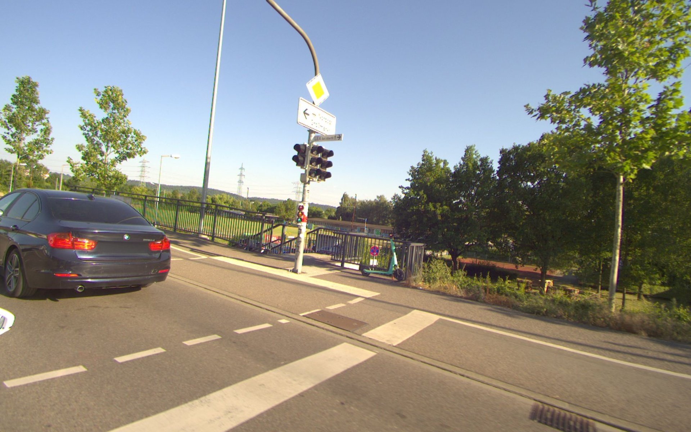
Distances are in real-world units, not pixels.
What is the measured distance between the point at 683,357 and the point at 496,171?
31862 mm

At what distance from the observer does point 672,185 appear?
27.5 metres

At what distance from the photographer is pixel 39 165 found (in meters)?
26.1

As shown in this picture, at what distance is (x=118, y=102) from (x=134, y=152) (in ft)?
8.72

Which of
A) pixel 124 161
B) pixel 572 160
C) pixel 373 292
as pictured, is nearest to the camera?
pixel 373 292

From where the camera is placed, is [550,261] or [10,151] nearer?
[10,151]

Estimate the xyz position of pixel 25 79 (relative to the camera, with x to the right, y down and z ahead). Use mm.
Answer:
(-22778, -9967, 25162)

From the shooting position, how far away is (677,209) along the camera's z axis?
988 inches

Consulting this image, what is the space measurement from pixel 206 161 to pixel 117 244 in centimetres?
1002

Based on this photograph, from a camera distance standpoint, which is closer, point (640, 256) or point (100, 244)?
point (100, 244)

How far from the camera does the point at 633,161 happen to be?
753 centimetres

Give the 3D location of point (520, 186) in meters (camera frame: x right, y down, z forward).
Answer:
(14.76, -3.20, 30.13)

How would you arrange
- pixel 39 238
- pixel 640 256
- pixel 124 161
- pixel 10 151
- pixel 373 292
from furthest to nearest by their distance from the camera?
1. pixel 640 256
2. pixel 10 151
3. pixel 124 161
4. pixel 373 292
5. pixel 39 238

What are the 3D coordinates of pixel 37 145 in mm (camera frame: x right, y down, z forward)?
(-22674, -5660, 26054)

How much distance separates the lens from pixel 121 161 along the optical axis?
821 inches

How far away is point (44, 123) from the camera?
25954 millimetres

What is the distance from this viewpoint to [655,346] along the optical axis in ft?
18.8

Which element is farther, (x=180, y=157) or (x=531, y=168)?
(x=531, y=168)

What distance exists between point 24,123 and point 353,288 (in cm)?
3008

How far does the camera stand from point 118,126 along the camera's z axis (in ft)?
64.0

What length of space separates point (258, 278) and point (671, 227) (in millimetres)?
31141

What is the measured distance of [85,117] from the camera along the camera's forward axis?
750 inches

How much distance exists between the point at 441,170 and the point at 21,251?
32.6 meters
